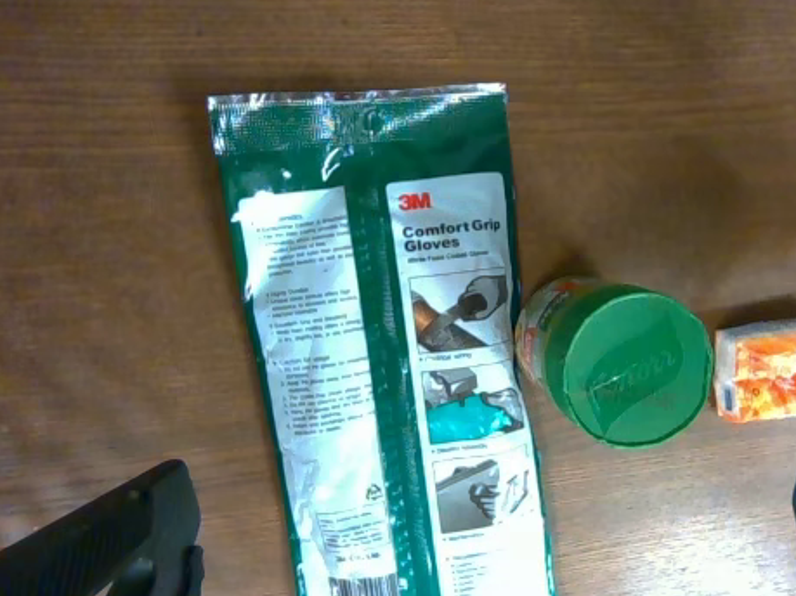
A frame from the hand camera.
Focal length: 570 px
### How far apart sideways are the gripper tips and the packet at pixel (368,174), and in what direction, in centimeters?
5.5 to the left

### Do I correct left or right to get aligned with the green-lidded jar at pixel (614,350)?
right

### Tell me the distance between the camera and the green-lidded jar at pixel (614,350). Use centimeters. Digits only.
22.5

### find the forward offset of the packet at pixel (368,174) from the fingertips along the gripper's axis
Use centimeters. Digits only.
19.8

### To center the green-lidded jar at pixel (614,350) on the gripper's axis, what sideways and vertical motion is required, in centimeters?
5.3 to the right, 4.9 down

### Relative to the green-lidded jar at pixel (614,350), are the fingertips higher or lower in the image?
lower

